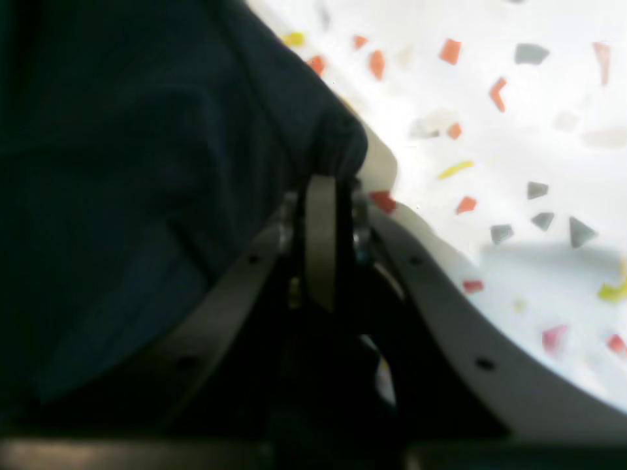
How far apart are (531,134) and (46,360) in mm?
220

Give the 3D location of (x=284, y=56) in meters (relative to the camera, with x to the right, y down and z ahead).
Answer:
(-0.011, -0.068, 0.138)

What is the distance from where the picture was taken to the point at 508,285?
5.05 inches

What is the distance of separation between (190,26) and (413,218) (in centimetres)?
11.8

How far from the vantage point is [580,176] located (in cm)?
11.7

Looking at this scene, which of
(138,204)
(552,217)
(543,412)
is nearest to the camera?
(543,412)

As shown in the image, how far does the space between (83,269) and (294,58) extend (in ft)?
0.421

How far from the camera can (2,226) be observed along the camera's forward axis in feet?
0.553

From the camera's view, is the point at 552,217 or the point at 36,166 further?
the point at 36,166

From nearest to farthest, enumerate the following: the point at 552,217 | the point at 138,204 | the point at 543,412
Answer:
the point at 543,412
the point at 552,217
the point at 138,204

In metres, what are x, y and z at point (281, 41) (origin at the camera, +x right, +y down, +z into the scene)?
(-0.012, -0.077, 0.143)

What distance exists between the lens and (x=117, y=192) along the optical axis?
161 millimetres

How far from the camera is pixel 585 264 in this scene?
0.119m

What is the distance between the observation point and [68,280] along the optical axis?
0.165m

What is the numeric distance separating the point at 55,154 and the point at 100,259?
0.051 m

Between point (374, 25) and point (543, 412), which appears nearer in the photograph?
point (543, 412)

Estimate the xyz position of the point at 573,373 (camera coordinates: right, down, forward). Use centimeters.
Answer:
(9.4, 5.0, 12.4)

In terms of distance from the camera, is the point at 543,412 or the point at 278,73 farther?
the point at 278,73

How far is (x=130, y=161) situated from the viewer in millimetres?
158

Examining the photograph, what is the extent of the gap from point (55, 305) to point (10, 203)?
0.166 ft

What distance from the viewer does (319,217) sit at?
97 mm

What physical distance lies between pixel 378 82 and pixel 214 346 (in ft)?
0.383

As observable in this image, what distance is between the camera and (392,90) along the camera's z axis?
0.447 feet
